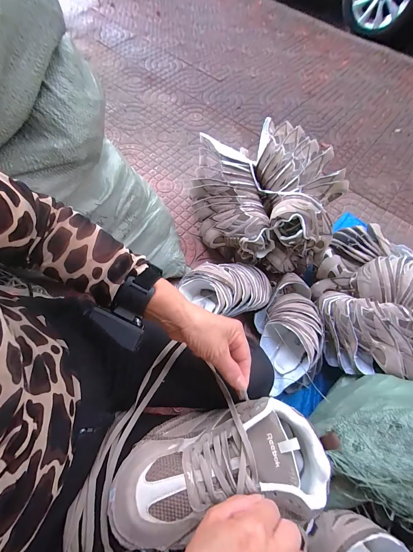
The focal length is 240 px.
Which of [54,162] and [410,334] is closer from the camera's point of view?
[54,162]

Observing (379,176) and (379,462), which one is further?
(379,176)

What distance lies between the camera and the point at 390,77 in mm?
1778

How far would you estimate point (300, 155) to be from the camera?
755mm

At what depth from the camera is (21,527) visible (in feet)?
0.642

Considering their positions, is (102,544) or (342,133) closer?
(102,544)

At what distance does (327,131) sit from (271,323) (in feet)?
4.173

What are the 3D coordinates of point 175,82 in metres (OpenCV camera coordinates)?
(-0.201, -1.246, 1.558)

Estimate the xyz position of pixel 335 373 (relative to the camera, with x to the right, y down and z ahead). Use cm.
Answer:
(41.4, 31.4, 77.7)

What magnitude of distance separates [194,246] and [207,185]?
0.900 feet

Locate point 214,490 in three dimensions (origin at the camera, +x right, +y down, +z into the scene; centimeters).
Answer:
(0.9, 24.3, 27.3)

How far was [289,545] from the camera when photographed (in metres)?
0.212

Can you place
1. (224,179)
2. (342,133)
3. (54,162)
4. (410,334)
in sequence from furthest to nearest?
(342,133) → (224,179) → (410,334) → (54,162)

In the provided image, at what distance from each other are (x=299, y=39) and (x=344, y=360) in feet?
7.986

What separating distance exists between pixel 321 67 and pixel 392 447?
2.388 m

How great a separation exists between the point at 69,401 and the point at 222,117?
1.581m

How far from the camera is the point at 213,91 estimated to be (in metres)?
1.524

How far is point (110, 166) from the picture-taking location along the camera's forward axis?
622 mm

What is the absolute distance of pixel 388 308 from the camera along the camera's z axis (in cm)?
66.3

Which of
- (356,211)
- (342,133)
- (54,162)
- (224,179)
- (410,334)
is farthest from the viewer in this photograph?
(342,133)

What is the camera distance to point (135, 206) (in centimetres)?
69.9

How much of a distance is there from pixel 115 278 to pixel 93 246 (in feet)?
0.147

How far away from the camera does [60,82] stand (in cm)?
38.1
